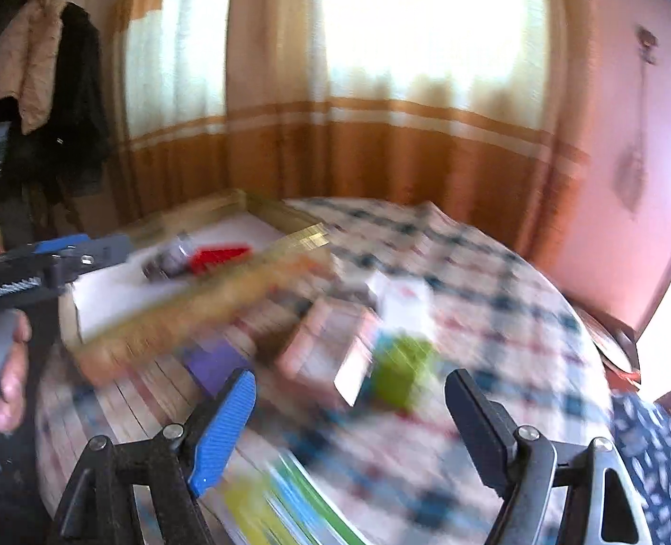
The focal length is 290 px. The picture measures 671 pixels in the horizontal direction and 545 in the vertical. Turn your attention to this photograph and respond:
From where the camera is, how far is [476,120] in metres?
0.534

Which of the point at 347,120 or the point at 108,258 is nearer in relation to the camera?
the point at 108,258

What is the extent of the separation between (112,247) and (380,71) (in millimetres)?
707

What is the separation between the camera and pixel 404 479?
13.0cm

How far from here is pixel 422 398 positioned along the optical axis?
0.180 m

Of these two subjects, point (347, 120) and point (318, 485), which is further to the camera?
point (347, 120)

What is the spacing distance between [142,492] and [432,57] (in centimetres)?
83.5

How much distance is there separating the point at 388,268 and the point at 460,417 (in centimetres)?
24.8

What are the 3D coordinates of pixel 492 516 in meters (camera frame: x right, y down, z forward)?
(0.084, 0.130, 0.097)

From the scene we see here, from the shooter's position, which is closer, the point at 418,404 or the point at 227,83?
the point at 418,404

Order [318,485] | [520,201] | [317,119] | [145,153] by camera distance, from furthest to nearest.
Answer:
[145,153] → [317,119] → [520,201] → [318,485]

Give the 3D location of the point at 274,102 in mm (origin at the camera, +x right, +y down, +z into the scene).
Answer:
(-176, -481, 711)

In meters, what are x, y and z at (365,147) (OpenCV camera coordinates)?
(0.073, -0.319, 0.693)

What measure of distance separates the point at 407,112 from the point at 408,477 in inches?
26.52

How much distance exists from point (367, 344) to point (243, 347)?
0.113m

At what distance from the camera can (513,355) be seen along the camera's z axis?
0.660 ft

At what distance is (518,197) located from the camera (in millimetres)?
537

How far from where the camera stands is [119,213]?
4.586ft

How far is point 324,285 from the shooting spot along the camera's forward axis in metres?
0.297

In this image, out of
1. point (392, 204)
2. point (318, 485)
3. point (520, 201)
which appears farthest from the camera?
point (520, 201)

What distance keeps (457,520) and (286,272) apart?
0.246m

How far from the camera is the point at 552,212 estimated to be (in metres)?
0.480

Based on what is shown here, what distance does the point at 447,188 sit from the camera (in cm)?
61.5
